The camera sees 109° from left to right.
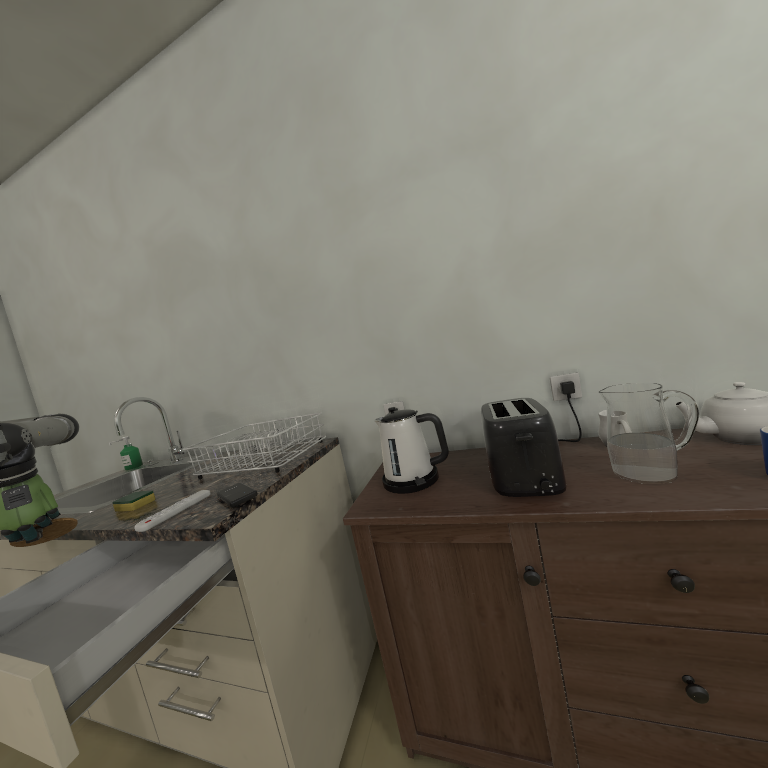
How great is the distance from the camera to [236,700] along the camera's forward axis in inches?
28.24

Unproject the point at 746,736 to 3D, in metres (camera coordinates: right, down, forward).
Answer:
(0.721, 0.702, 0.538)

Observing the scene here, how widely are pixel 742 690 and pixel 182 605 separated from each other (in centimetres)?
112.9

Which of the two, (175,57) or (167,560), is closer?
(167,560)

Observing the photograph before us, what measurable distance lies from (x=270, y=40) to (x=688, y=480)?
1.917m

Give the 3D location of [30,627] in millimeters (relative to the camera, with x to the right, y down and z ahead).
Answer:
(-806, 555, 616)

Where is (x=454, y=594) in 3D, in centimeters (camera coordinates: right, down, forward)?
(17.9, 53.6, 68.8)

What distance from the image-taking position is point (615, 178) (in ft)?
2.596

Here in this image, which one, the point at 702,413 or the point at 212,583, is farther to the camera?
the point at 702,413

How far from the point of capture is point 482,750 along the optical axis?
28.31 inches

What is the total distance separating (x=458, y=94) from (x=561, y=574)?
4.577 ft

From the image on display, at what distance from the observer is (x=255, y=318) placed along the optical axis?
1222 millimetres

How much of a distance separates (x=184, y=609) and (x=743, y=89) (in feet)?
5.967

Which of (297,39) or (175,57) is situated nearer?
(297,39)

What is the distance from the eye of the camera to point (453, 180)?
91.4 centimetres

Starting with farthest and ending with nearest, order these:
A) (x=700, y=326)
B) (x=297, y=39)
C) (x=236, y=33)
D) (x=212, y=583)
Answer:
(x=236, y=33) > (x=297, y=39) > (x=700, y=326) > (x=212, y=583)

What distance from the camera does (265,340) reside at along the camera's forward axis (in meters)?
1.223

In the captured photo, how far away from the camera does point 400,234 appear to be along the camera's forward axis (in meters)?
0.988

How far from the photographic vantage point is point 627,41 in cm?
74.3

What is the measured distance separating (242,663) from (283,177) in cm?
159.6

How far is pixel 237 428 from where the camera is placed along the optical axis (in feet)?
3.999

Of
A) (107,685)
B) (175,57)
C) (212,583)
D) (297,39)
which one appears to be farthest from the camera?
(175,57)

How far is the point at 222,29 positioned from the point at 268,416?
1.581 m
